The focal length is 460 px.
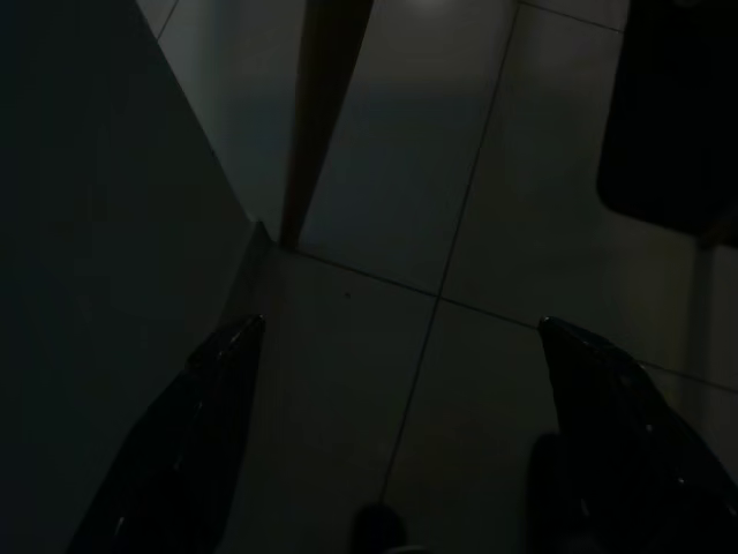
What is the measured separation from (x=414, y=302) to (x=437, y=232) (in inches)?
4.68

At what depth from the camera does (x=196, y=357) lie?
88 millimetres

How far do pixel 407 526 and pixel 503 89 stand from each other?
715 millimetres

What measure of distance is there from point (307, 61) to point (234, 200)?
0.711ft

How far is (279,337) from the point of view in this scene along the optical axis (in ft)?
2.20

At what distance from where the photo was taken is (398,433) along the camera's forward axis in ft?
2.12

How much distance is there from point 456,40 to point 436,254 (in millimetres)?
406

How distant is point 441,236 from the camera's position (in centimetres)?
72.2

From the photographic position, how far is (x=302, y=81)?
1.303ft

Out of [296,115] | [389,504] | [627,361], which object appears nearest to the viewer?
[627,361]

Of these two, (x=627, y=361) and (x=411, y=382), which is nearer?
(x=627, y=361)

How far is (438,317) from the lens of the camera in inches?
27.17

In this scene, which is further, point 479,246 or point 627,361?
point 479,246

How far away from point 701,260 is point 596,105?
12.38 inches

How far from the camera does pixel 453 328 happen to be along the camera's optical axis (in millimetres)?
688

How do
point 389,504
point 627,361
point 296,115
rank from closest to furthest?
point 627,361, point 296,115, point 389,504

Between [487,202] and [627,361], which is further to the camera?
[487,202]

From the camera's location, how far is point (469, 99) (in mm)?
793

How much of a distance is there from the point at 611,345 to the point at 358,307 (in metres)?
0.60

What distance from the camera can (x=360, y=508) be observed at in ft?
2.03

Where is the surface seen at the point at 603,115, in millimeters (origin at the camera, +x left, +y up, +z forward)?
(-409, 291, 800)

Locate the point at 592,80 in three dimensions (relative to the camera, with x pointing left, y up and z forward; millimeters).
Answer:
(-396, 360, 814)

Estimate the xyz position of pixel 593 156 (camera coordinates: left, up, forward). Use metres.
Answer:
(-0.380, 0.214, 0.780)
